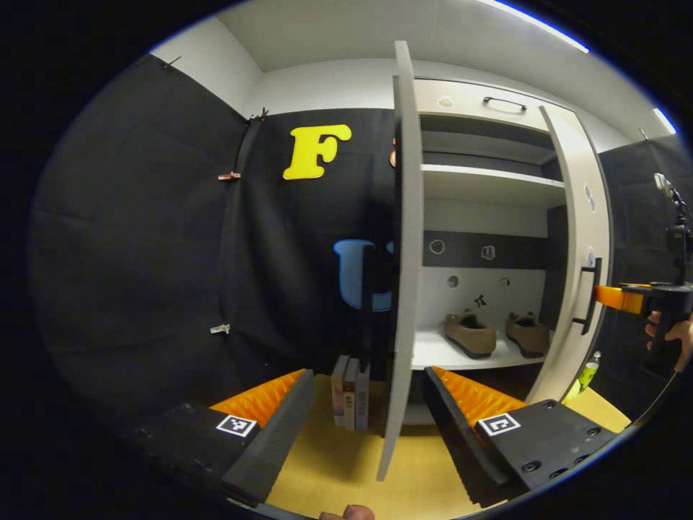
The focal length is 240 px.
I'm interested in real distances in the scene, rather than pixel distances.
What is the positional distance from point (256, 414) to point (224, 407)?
0.018 m

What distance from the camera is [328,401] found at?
69.6cm

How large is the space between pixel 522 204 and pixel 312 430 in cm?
103.6

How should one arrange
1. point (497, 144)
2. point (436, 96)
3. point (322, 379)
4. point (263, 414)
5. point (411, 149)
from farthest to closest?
point (322, 379)
point (497, 144)
point (436, 96)
point (411, 149)
point (263, 414)

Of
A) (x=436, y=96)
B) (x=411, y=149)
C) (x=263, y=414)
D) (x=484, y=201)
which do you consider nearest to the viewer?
(x=263, y=414)

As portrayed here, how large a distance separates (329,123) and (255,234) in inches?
26.17

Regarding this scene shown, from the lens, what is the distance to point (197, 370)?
2.025ft

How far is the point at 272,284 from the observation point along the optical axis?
93.0cm

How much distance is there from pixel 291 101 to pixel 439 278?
1.207 m

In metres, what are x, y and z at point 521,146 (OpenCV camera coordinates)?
(0.477, -0.367, 0.430)

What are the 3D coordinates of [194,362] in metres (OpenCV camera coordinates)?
(-0.557, 0.406, 0.618)

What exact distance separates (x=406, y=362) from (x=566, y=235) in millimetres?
657

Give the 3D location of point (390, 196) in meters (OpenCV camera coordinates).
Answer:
(0.176, -0.292, 0.893)

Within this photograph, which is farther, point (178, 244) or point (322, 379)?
point (322, 379)

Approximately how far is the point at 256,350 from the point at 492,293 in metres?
0.978

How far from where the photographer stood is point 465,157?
0.601 m

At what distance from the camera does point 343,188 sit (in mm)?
911

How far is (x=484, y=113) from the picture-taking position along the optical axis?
1.129ft

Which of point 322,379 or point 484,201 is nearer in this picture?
point 484,201

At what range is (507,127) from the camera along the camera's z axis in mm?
353

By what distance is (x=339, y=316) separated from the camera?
3.066 ft

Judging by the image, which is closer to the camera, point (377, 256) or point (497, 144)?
point (497, 144)

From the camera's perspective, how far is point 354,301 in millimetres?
927
